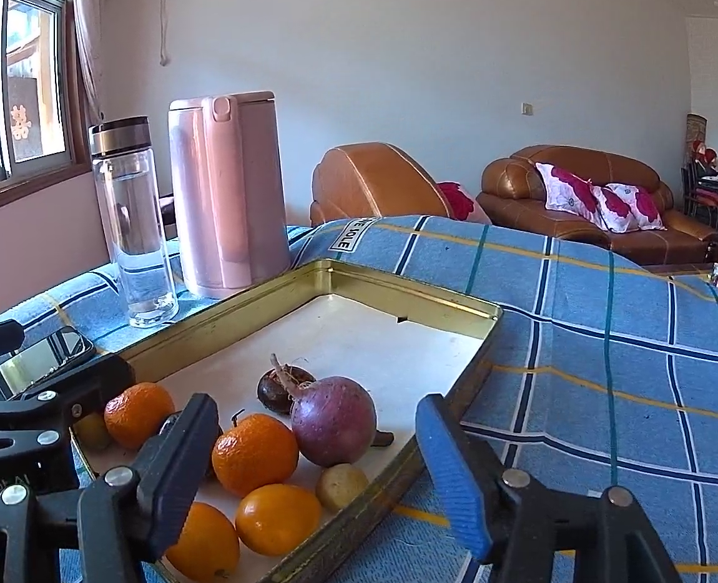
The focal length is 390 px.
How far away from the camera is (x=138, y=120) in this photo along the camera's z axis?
0.960ft

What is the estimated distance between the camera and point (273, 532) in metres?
0.140

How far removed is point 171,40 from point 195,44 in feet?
0.562

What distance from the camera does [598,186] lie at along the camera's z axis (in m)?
2.198

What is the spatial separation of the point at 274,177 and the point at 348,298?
0.523 ft

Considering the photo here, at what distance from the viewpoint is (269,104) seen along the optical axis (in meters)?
0.375

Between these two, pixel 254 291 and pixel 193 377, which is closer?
pixel 193 377

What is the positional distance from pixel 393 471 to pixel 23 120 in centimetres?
216.2

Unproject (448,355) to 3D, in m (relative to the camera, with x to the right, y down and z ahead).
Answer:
(0.073, 0.051, 0.304)

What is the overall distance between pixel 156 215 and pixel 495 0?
9.710 feet

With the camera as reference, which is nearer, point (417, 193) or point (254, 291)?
point (254, 291)

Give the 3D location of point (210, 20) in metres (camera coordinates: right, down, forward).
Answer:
(-0.873, -1.719, 1.833)

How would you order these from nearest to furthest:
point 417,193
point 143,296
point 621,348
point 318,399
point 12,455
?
point 12,455 → point 318,399 → point 621,348 → point 143,296 → point 417,193

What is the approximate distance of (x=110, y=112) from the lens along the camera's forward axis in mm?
1919

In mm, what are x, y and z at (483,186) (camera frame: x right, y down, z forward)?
(904, -744, 2583)

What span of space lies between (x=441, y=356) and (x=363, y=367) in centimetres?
6.5

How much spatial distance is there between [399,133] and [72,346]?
8.025 feet

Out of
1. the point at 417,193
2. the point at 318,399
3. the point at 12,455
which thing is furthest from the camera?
the point at 417,193

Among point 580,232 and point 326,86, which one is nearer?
point 580,232

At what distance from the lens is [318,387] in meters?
0.203

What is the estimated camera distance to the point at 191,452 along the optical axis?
8.5 cm

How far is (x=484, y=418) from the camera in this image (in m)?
0.251

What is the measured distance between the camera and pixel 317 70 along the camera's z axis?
2.129 m
